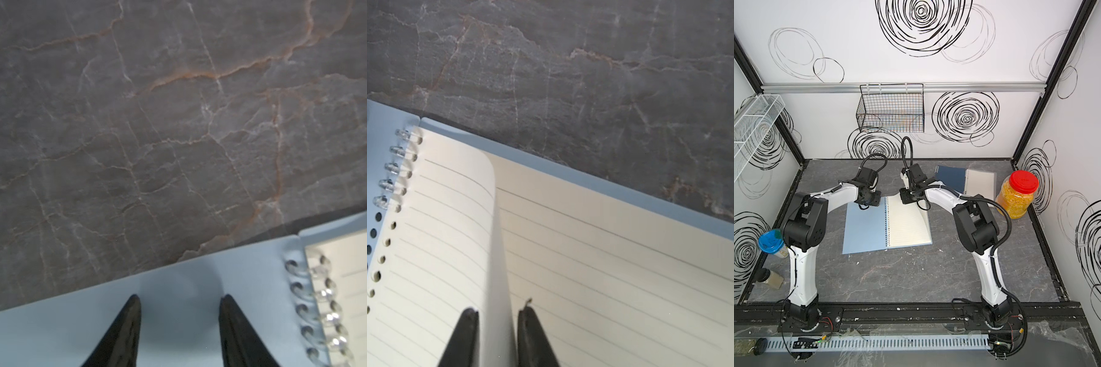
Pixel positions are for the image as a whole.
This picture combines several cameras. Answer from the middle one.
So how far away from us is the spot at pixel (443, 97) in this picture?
Approx. 16.0 centimeters
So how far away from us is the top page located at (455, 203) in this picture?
Approx. 15.7 centimeters
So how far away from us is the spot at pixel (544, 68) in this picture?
Approx. 15.6 centimeters
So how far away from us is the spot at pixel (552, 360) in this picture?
Approx. 7.6 centimeters
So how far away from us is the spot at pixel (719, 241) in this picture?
Approx. 14.7 centimeters
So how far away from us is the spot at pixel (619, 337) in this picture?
Approx. 14.9 centimeters
